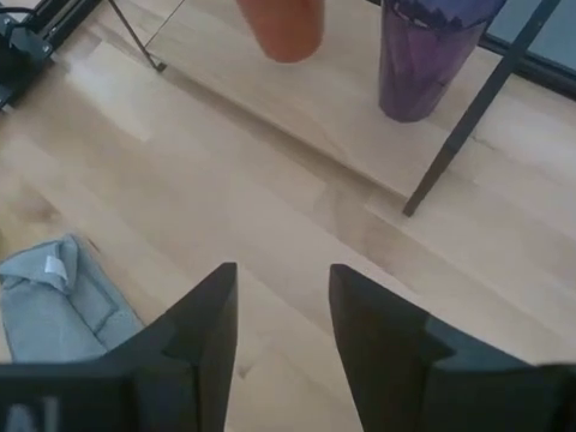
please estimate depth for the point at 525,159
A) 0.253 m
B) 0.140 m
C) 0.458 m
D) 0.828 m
C) 0.458 m
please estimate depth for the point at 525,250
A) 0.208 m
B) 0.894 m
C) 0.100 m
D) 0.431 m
D) 0.431 m
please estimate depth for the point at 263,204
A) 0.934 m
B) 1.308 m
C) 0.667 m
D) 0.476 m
D) 0.476 m
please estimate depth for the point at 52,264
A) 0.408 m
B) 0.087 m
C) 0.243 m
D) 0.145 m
A) 0.408 m
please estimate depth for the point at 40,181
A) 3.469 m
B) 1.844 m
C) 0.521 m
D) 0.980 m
C) 0.521 m
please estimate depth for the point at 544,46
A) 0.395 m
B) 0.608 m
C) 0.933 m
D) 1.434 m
D) 1.434 m
